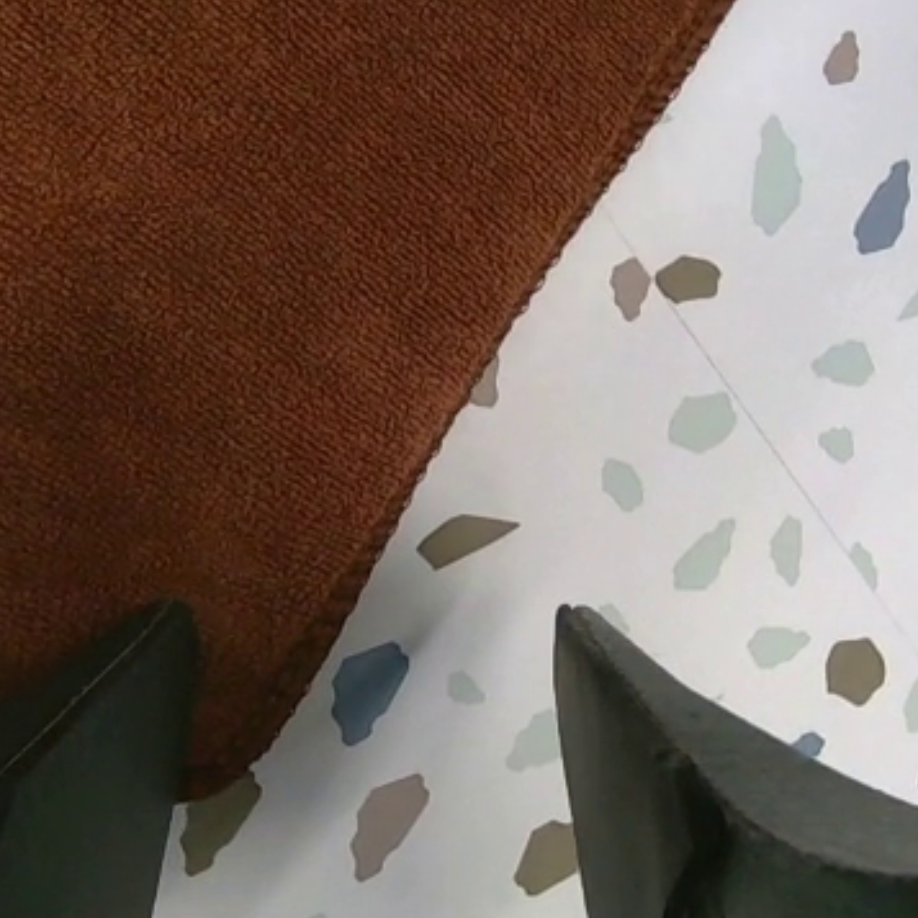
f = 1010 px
[request] aim check on the brown towel at column 86, row 199, tolerance 2 inches
[reply] No
[request] how much further forward from the jaw tips to the brown towel at column 86, row 199
[reply] 1.4 inches
